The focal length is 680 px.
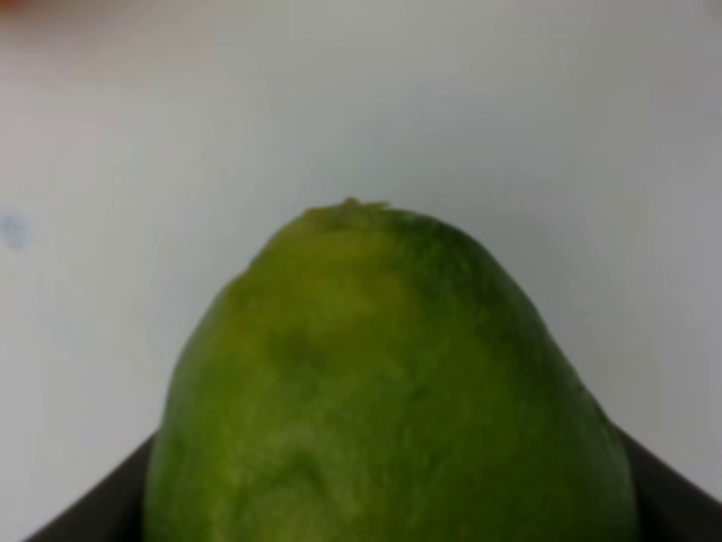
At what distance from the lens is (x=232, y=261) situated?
16.6 centimetres

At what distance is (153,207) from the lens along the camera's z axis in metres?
0.162

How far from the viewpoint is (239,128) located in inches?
6.29

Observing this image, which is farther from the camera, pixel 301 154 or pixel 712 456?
pixel 301 154

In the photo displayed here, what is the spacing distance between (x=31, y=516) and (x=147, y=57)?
0.105 metres

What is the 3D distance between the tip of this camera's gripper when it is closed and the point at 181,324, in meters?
0.071

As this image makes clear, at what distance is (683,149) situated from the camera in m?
0.169

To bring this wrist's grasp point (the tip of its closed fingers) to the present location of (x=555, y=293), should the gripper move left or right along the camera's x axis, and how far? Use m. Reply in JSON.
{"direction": "right", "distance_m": 0.045}

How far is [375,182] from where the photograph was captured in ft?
0.540

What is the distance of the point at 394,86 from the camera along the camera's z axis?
0.528ft

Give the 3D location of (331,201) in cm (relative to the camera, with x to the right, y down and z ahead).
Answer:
(-0.7, -1.8, 16.5)

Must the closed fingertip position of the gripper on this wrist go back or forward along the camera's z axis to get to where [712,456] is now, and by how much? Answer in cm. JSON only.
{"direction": "back", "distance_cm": 2.3}

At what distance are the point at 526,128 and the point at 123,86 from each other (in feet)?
0.311

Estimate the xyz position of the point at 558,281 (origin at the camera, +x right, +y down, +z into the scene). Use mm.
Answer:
(51, 2, 173)

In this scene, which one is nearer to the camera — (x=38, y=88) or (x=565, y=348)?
(x=38, y=88)

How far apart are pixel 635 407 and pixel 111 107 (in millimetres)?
150

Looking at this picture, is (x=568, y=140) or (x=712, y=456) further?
(x=568, y=140)

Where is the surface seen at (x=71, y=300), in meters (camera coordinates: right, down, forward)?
(-0.069, 0.006, 0.164)

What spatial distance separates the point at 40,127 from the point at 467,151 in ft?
0.326

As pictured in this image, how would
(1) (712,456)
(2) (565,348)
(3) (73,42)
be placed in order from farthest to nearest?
(2) (565,348) → (3) (73,42) → (1) (712,456)

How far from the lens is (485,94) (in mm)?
163

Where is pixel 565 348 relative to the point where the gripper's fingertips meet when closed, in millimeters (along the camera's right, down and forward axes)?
(49, -12, 56)

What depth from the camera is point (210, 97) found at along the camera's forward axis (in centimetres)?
15.8

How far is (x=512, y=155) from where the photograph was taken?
0.545 feet

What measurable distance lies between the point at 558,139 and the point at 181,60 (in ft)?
0.299

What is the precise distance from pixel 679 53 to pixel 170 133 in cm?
12.3

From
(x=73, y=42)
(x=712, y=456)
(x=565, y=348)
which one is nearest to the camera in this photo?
(x=712, y=456)
